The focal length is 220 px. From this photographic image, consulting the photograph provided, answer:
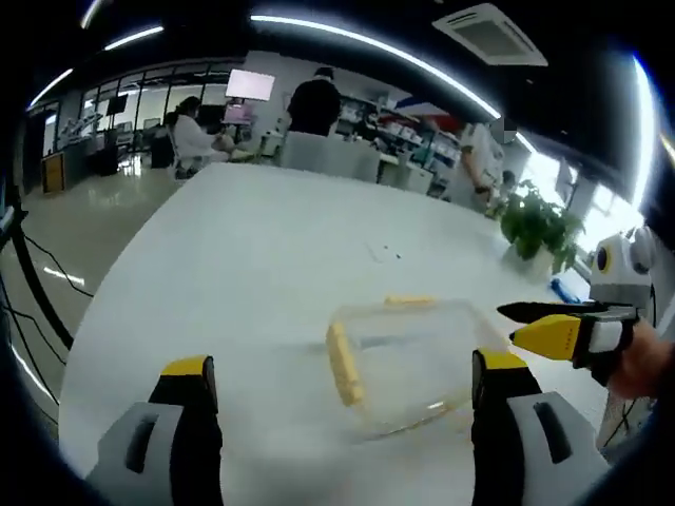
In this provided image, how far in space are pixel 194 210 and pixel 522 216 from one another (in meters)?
0.927

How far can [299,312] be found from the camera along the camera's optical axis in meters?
0.255

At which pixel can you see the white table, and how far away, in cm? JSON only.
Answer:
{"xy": [243, 264], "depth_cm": 29.9}

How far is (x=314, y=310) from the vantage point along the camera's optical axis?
0.265m

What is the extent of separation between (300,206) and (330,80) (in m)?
1.923

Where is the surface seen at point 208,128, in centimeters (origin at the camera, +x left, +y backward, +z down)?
(247.4, -304.5, -227.8)

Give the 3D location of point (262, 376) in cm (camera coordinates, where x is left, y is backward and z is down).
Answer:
(7.6, -17.4, 11.4)

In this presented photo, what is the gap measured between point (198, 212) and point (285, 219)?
190 mm

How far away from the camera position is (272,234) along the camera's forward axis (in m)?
0.388

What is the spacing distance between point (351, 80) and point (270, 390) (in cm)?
532.8

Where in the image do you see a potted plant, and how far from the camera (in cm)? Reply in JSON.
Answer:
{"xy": [534, 226], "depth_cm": 52.3}

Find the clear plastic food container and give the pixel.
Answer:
(417,353)

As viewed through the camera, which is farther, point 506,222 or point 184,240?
point 506,222

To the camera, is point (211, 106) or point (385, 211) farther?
point (211, 106)

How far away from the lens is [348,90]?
3.930 meters

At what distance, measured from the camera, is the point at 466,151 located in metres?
1.241

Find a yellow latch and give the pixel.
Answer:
(343, 364)

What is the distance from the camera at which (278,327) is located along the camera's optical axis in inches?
9.00

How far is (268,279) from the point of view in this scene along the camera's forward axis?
0.287 m

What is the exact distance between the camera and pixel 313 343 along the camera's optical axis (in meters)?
0.224

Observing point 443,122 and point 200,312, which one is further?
point 443,122
